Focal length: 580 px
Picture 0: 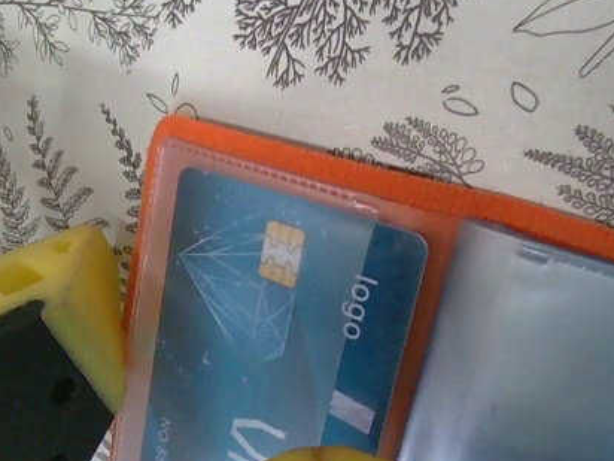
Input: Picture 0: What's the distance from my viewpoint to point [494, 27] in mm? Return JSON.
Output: {"answer_mm": 95}
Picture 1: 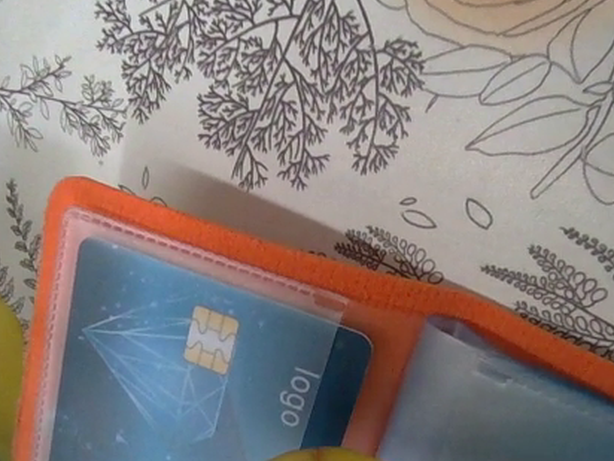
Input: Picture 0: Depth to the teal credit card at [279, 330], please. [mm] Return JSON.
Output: {"answer_mm": 116}
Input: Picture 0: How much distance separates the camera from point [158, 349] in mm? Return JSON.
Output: {"answer_mm": 133}
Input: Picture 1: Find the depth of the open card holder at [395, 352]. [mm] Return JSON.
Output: {"answer_mm": 96}
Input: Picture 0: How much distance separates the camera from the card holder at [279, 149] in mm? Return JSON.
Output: {"answer_mm": 114}
